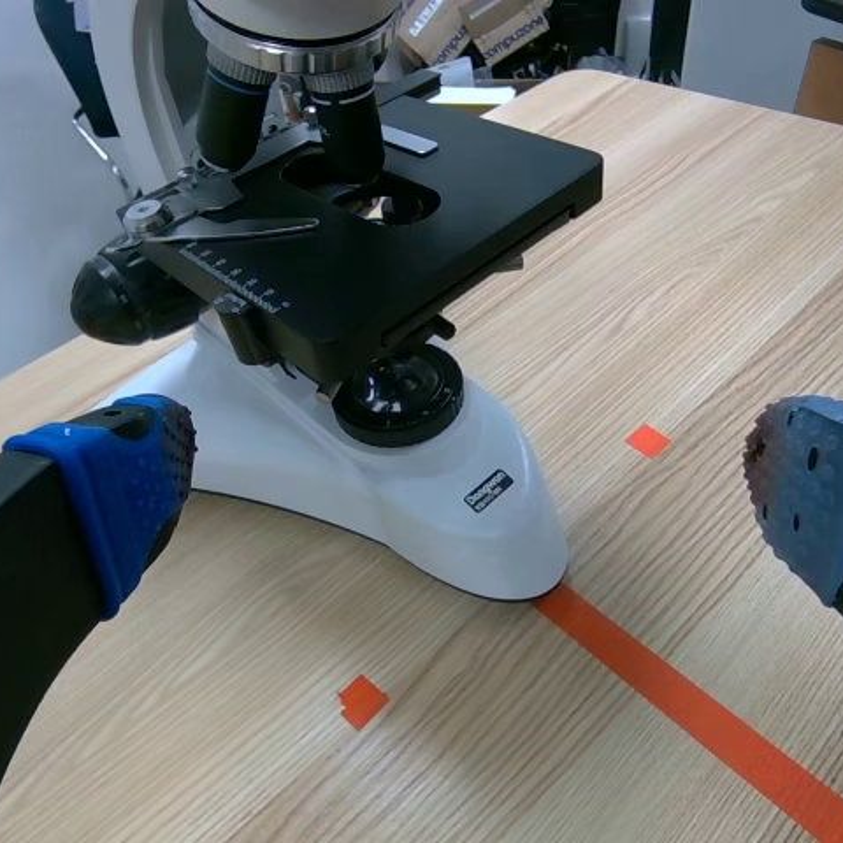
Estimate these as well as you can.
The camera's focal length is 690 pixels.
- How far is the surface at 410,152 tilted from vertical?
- 85 degrees.
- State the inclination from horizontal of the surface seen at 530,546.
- 61 degrees.
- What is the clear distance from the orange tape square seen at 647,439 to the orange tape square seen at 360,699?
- 7.7 in.
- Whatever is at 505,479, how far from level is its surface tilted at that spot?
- 22 degrees.
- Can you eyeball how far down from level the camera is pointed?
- 46 degrees.
